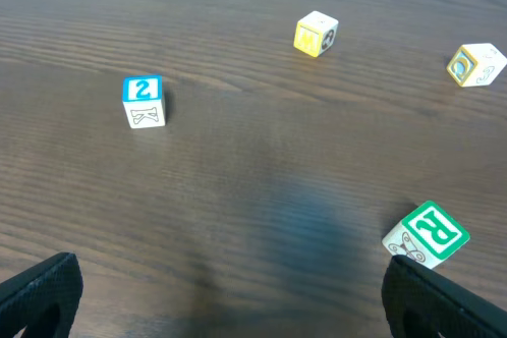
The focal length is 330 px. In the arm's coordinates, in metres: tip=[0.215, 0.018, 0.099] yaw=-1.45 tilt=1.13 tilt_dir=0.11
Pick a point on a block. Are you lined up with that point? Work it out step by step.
Block: pixel (427, 236)
Spot straight below the gripper: below the picture
Gap right in the picture ≈ 0.118 m
Gap up in the picture ≈ 0.050 m
Picture right, in the arm's axes = (cos(yaw), sin(yaw)) = (cos(-1.45), sin(-1.45)) = (0.121, -0.993)
Picture up, in the arm's axes = (-sin(yaw), cos(yaw)) = (0.993, 0.121)
Move = gap right × picture right + gap up × picture up = 0.118 × (0.121, -0.993) + 0.050 × (0.993, 0.121) = (0.064, -0.111) m
Target = tip + move = (0.215, 0.018) + (0.064, -0.111) = (0.279, -0.093) m
Length of the move = √(0.064² + (-0.111)²) = 0.128 m
Lined up (within 0.02 m)? 0.128 ≥ 0.02, so no
